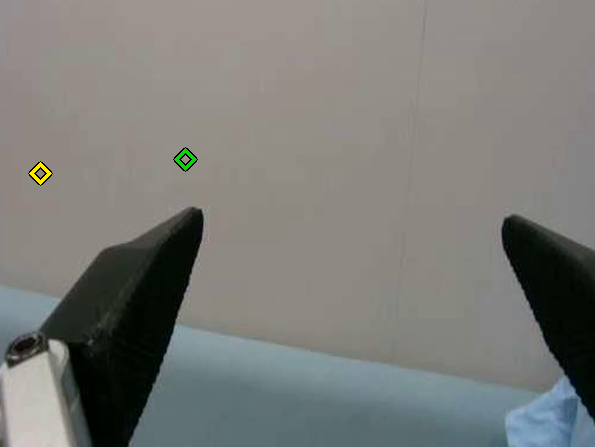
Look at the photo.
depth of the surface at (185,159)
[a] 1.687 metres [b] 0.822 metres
b
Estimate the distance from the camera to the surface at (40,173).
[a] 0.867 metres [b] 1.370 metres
a
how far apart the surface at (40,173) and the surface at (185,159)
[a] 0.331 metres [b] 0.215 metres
a
